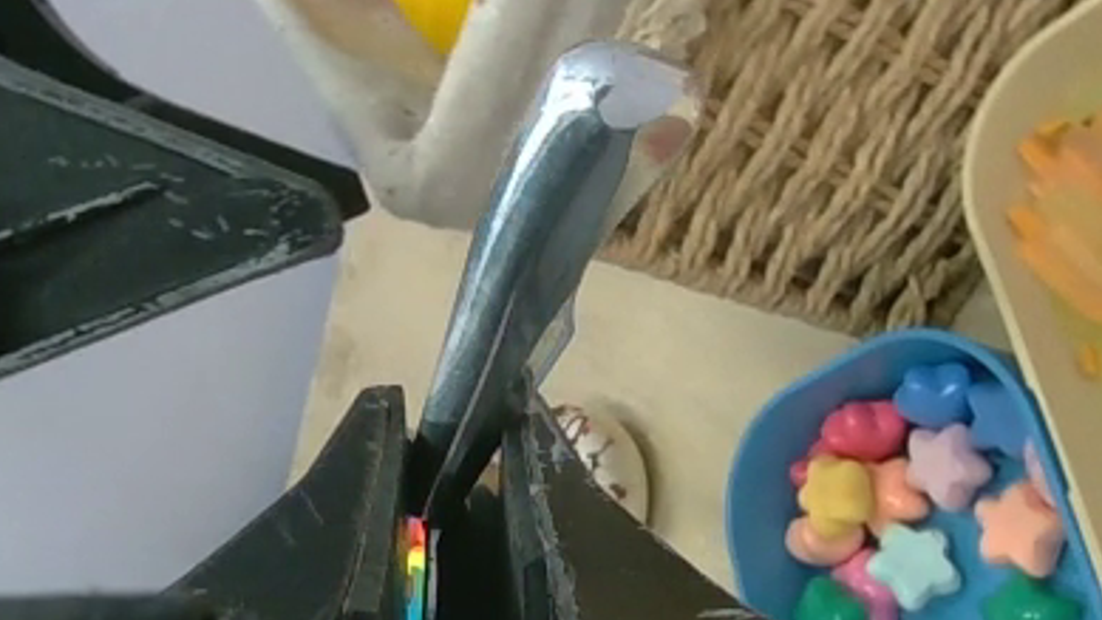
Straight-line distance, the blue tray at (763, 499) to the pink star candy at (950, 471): 2 inches.
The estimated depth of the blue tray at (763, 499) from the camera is 13 inches.
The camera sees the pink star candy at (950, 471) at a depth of 12 inches.
